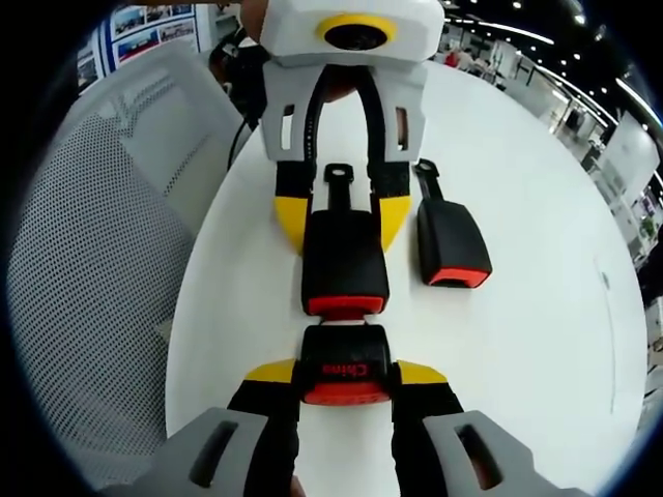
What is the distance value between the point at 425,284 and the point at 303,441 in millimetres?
145

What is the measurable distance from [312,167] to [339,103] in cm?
28.8

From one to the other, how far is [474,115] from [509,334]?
0.50 metres

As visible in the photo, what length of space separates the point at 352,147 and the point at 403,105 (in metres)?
0.14

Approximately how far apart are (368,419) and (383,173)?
0.16 metres

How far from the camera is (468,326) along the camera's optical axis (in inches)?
5.72

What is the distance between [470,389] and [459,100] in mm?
643

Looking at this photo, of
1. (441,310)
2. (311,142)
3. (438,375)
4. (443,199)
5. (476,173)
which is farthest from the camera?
(476,173)

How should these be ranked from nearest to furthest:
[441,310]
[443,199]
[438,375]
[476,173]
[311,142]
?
1. [438,375]
2. [311,142]
3. [441,310]
4. [443,199]
5. [476,173]

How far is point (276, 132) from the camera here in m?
0.11

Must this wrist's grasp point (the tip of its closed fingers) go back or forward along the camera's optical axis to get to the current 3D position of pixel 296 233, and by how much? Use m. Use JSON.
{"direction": "forward", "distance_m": 0.026}

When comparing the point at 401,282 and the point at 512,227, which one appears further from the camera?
the point at 512,227

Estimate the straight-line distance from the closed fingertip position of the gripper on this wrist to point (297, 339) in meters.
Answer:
0.04

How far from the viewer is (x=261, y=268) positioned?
0.532ft

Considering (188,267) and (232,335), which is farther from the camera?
(188,267)

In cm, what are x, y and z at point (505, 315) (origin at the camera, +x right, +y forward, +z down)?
(14.7, 14.9, 5.1)

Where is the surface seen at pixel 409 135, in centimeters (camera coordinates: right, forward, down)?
(4.4, 11.6, -7.6)

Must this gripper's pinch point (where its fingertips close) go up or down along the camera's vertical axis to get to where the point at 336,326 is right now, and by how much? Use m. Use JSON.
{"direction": "up", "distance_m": 0.021}

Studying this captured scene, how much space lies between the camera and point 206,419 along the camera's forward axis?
4.7 cm

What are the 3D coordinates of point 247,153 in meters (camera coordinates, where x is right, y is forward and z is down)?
(-0.113, 0.234, -0.128)

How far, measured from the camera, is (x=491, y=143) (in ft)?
1.00

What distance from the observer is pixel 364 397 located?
0.320 feet

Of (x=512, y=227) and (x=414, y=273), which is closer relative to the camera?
(x=414, y=273)

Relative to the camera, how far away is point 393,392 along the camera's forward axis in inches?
3.51

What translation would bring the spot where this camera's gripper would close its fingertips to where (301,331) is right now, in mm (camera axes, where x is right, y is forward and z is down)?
(-29, 16, -12)

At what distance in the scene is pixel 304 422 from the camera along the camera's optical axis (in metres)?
0.11

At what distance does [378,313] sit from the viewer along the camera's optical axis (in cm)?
13.7
